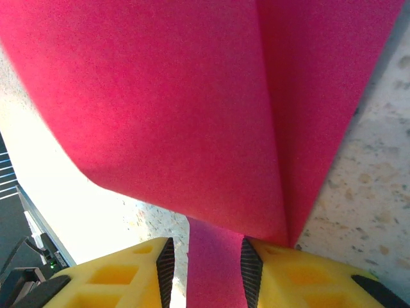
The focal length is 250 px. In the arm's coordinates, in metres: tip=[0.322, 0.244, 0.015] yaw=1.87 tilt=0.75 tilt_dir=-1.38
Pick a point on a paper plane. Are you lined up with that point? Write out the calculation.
Paper plane: pixel (192, 128)
Where the gripper would land if it went straight down: (220, 240)
Error right in the picture ~ -0.010 m
Error up in the picture ~ 0.044 m
Picture right, in the arm's axes = (cos(yaw), sin(yaw)) = (cos(1.87), sin(1.87)) = (-0.295, 0.956)
Picture up, in the arm's axes = (-sin(yaw), cos(yaw)) = (-0.956, -0.295)
Move = error right * picture right + error up * picture up = -0.010 * (-0.295, 0.956) + 0.044 * (-0.956, -0.295) = (-0.039, -0.023) m
Goal = tip + move = (0.322, 0.244) + (-0.039, -0.023) = (0.283, 0.221) m
Distance to move = sqrt((-0.039)**2 + (-0.023)**2) = 0.045 m
Lined up (within 0.02 m)? 0.045 >= 0.02, so no
